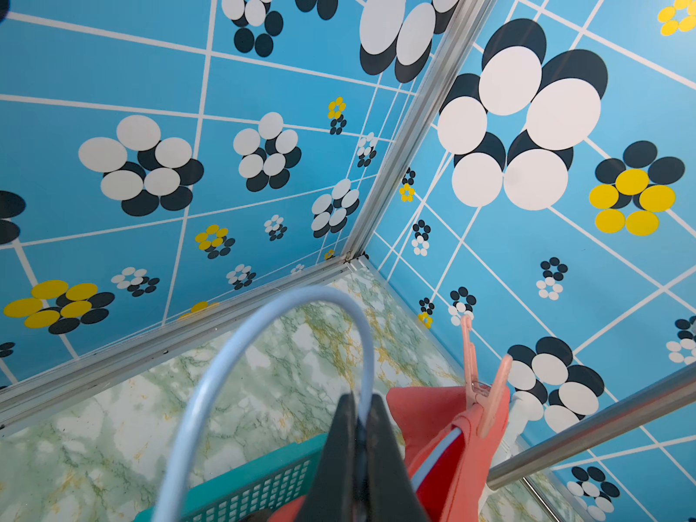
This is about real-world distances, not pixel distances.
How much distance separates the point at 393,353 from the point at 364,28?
19.86 inches

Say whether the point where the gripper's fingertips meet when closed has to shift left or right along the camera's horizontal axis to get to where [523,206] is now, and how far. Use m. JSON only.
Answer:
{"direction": "right", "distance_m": 0.294}

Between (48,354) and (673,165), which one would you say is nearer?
(673,165)

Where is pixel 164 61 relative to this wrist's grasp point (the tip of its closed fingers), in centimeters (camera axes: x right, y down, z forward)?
(-16.6, -21.2, 15.8)

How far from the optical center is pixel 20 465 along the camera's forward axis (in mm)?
328

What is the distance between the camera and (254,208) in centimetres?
45.7

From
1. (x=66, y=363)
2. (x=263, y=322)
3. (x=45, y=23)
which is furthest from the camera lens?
(x=66, y=363)

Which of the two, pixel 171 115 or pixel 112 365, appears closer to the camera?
pixel 171 115

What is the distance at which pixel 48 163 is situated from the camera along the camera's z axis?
0.839ft

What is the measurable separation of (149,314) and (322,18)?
1.512 feet

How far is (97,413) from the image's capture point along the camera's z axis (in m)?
0.37

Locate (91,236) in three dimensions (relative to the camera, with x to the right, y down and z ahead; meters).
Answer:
(-0.280, -0.026, 0.324)

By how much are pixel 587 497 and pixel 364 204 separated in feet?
2.20

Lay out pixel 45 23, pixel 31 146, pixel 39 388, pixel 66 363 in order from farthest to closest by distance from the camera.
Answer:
pixel 66 363 → pixel 39 388 → pixel 31 146 → pixel 45 23

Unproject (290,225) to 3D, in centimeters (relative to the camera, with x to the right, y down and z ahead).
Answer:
(-10.6, -6.5, 54.5)

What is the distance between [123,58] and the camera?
236mm

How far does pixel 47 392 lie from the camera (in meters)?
0.39

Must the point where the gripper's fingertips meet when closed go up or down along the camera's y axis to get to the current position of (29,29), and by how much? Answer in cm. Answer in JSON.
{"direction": "up", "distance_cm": 19.3}

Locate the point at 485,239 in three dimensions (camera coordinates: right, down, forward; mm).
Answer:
(258, -39, 539)

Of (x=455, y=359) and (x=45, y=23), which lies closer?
(x=45, y=23)

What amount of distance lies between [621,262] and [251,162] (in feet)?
1.79

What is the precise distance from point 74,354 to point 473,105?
71.0 cm

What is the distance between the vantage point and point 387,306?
2.165 feet

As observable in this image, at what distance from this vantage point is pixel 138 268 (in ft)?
1.29

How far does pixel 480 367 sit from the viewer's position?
2.023 ft

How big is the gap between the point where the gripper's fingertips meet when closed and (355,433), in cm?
1.6

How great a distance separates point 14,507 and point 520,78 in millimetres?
782
